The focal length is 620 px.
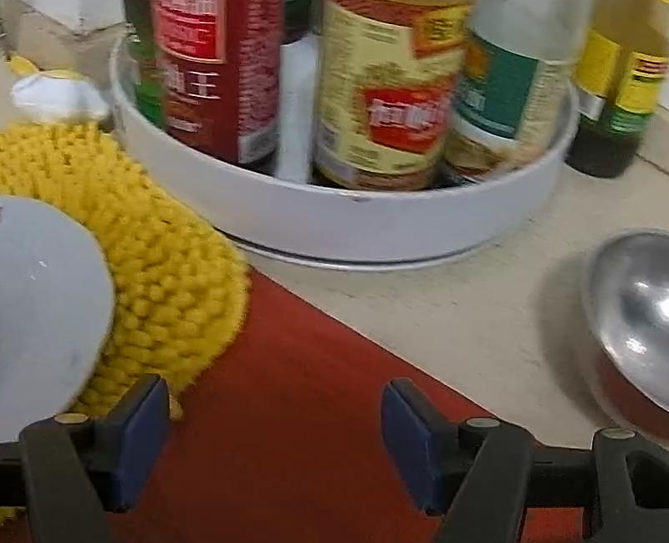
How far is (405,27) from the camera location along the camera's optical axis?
227mm

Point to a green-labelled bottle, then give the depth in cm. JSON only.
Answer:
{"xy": [643, 0], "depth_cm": 31.4}

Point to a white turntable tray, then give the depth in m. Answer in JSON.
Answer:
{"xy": [351, 215], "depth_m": 0.287}

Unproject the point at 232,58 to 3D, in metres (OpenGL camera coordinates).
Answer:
(-0.045, 0.095, -0.264)

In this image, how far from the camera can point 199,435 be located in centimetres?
24.8

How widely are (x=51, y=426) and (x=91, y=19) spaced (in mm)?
403

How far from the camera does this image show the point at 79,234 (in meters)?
0.287

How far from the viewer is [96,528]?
64mm

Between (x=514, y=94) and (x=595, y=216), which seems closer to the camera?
(x=514, y=94)

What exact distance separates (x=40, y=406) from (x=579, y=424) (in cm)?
23.6

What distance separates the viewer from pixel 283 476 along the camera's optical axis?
0.241 m

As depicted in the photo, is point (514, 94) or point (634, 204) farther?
point (634, 204)

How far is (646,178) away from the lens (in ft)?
1.378

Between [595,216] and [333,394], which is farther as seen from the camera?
[595,216]

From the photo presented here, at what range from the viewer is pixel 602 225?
1.233ft

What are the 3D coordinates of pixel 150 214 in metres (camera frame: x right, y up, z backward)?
(-0.094, 0.029, -0.309)

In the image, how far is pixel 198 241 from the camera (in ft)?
0.961

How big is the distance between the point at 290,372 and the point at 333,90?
0.412 ft

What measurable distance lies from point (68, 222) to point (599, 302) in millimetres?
262

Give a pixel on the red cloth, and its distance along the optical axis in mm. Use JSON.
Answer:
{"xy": [300, 399], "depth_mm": 267}
